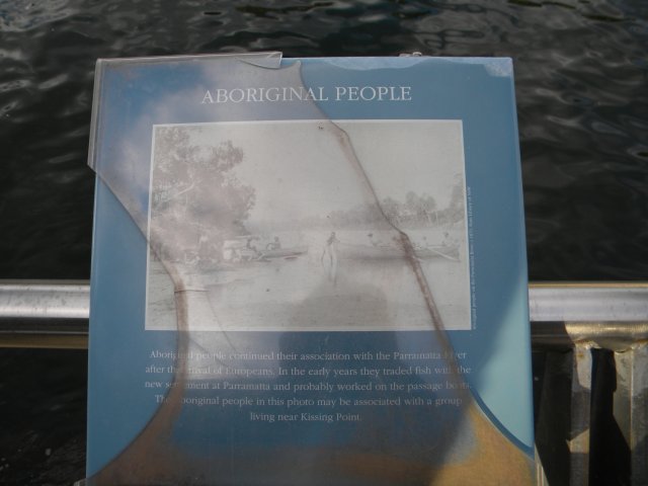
- Give me a length estimate for the historical photograph near x=310, y=226.
1: 435 millimetres
2: 270 millimetres
3: 700 millimetres
4: 1128 millimetres
- 2
